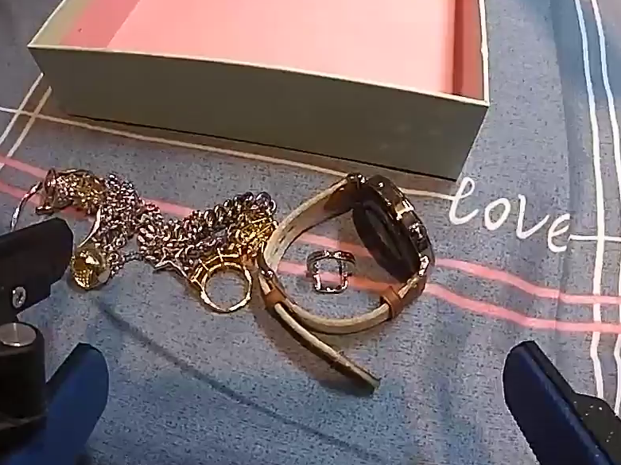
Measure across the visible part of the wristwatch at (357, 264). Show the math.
Actual span: about 6.1 cm
Edges: (300, 343), (406, 198)
Apparent span = sqrt((406 - 300)^2 + (343 - 198)^2) = 180 px
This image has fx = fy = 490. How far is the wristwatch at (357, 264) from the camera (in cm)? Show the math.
Distance = focal length * actual span / apparent span = 490 * 6.1 / 180 = 16.6 cm
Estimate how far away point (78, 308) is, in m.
0.180
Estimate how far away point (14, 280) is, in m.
0.094
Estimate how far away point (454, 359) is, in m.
0.169
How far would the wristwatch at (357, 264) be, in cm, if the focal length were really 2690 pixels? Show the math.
Distance = focal length * actual span / apparent span = 2690 * 6.1 / 180 = 91.2 cm
